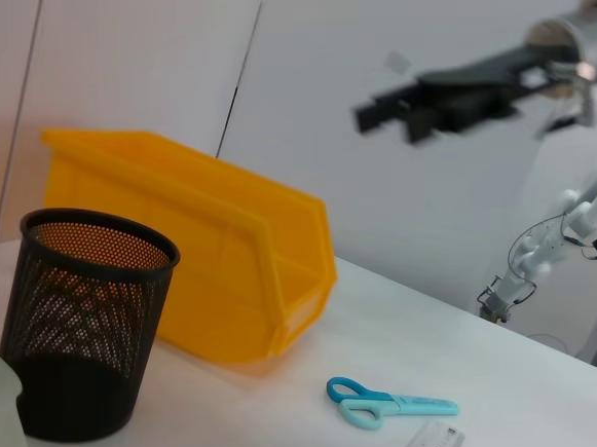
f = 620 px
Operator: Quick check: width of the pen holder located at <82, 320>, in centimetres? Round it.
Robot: 7 centimetres
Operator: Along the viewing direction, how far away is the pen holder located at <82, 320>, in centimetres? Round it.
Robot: Its depth is about 31 centimetres.
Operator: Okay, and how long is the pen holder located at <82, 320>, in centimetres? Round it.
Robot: Looks like 13 centimetres.
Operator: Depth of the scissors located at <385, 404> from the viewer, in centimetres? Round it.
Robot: Somewhere near 47 centimetres.
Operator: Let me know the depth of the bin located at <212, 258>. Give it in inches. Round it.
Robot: Depth: 17 inches.
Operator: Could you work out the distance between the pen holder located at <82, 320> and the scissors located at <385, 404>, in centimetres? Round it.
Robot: Straight line: 25 centimetres.
